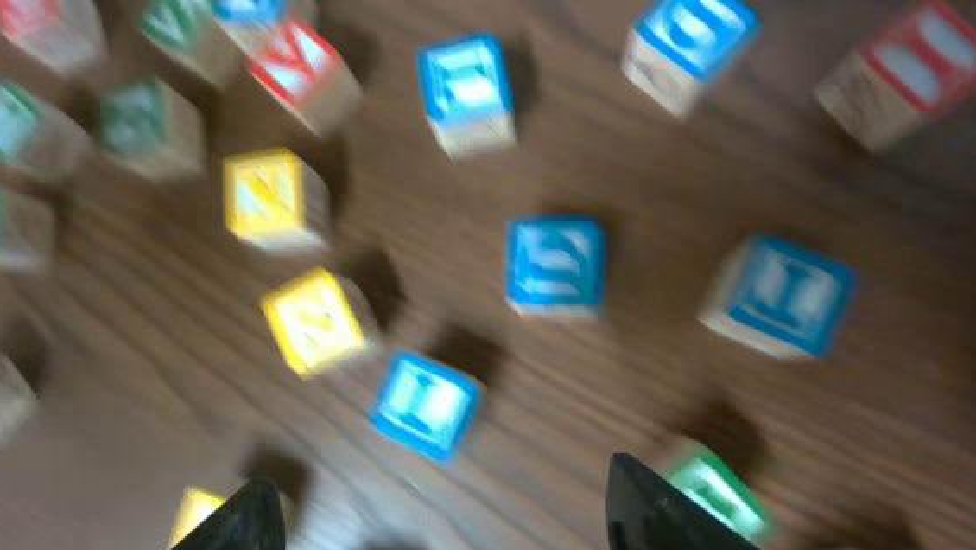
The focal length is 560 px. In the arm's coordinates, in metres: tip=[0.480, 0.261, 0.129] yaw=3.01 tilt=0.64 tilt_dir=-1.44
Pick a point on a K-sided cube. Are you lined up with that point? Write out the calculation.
K-sided cube: pixel (779, 294)
Going straight down, the gripper lands at: (490, 456)
Gap right in the image ≈ 0.098 m
Gap up in the image ≈ 0.055 m
Image right, in the arm's axes = (cos(yaw), sin(yaw)) = (cos(3.01), sin(3.01)) = (-0.991, 0.131)
Image up, in the arm's axes = (-sin(yaw), cos(yaw)) = (-0.131, -0.991)
Move = gap right · image right + gap up · image up = 0.098 · (-0.991, 0.131) + 0.055 · (-0.131, -0.991) = (-0.104, -0.042) m
New position = tip + move = (0.480, 0.261) + (-0.104, -0.042) = (0.376, 0.219) m
Distance to move = √((-0.104)² + (-0.042)²) = 0.112 m
Lined up (within 0.02 m)? 0.112 ≥ 0.02, so no
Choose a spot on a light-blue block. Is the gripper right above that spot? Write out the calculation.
Light-blue block: pixel (429, 396)
Going straight down, the gripper lands at: (490, 456)
Gap right in the image ≈ -0.018 m
Gap up in the image ≈ 0.023 m
Image right, in the arm's axes = (cos(yaw), sin(yaw)) = (cos(3.01), sin(3.01)) = (-0.991, 0.131)
Image up, in the arm's axes = (-sin(yaw), cos(yaw)) = (-0.131, -0.991)
Move = gap right · image right + gap up · image up = -0.018 · (-0.991, 0.131) + 0.023 · (-0.131, -0.991) = (0.015, -0.025) m
New position = tip + move = (0.480, 0.261) + (0.015, -0.025) = (0.495, 0.236) m
Distance to move = √(0.015² + (-0.025)²) = 0.029 m
Lined up (within 0.02 m)? 0.029 ≥ 0.02, so no
